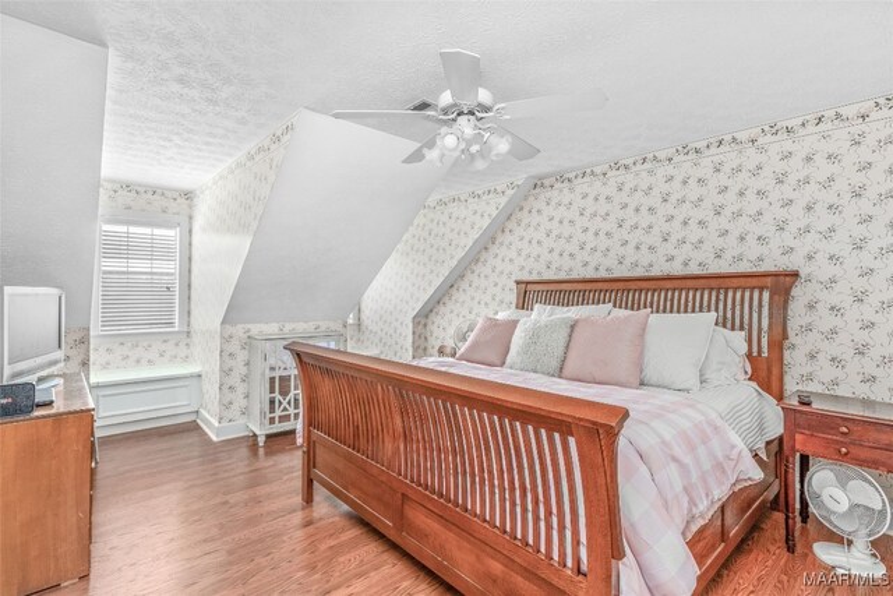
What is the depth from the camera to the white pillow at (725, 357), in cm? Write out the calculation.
Edges: (716, 326), (716, 386)
Real size across the line of sight ≈ 35.6 cm
Size in pixels = 386 - 326 = 60 px
Focal length ≈ 440 px
Distance from the camera = focal length * real size / size in pixels = 440 * 35.6 / 60 = 261.1 cm
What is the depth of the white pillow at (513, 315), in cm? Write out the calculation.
Edges: (497, 313), (531, 315)
Real size across the line of sight ≈ 27.8 cm
Size in pixels = sqrt((531 - 497)^2 + (315 - 313)^2) = 34 px
Distance from the camera = focal length * real size / size in pixels = 440 * 27.8 / 34 = 359.8 cm
